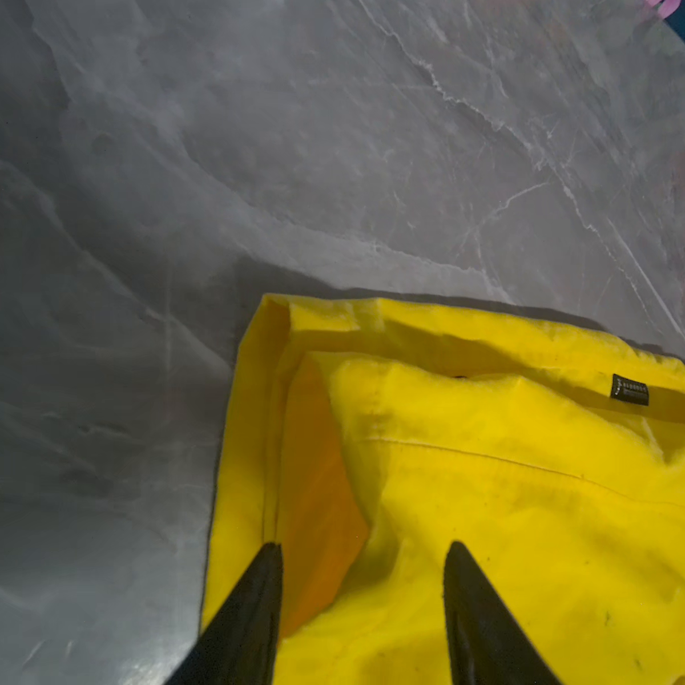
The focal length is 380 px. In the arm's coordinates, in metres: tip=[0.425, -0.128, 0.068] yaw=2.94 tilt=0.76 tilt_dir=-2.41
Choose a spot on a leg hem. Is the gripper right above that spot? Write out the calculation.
Leg hem: at (248, 415)
Going straight down, the gripper lands at: (290, 512)
Gap right in the image ≈ -0.017 m
Gap up in the image ≈ 0.033 m
Image right, in the arm's axes = (cos(yaw), sin(yaw)) = (cos(2.94), sin(2.94)) = (-0.980, 0.200)
Image up, in the arm's axes = (-sin(yaw), cos(yaw)) = (-0.200, -0.980)
Move = gap right × image right + gap up × image up = -0.017 × (-0.980, 0.200) + 0.033 × (-0.200, -0.980) = (0.010, -0.036) m
New position = tip + move = (0.425, -0.128) + (0.010, -0.036) = (0.435, -0.164) m
Distance to move = √(0.010² + (-0.036)²) = 0.037 m
Lined up (within 0.02 m)? 0.037 ≥ 0.02, so no
